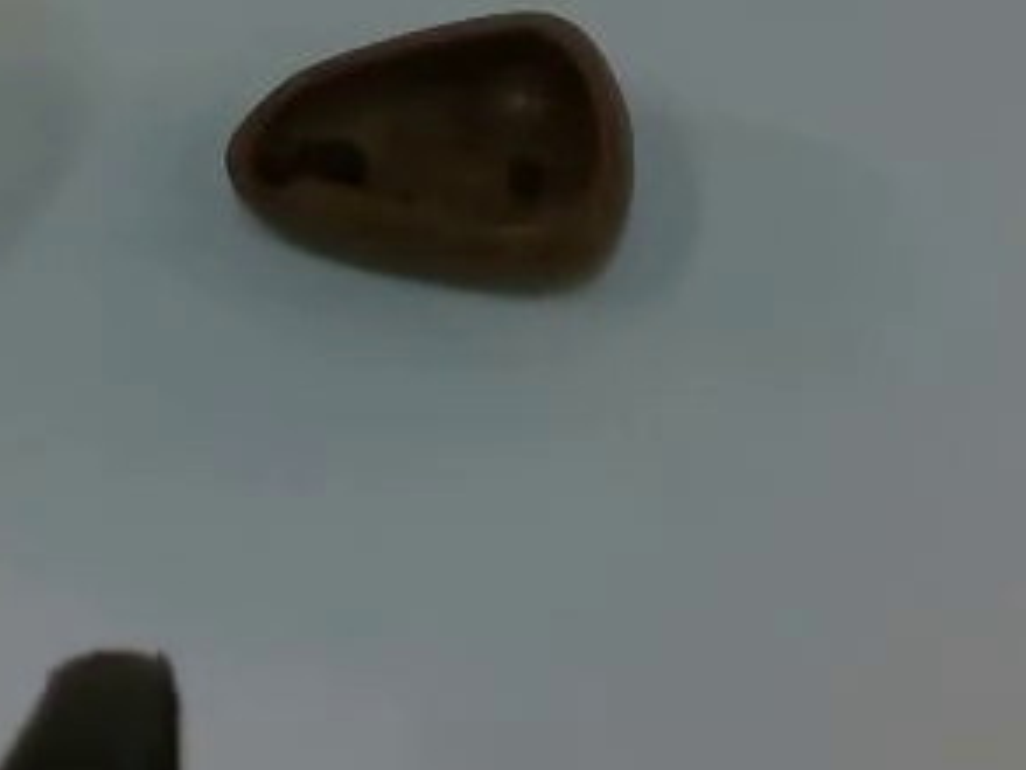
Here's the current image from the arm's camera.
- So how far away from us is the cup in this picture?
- 51.6 centimetres
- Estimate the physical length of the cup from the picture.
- 9.5 centimetres
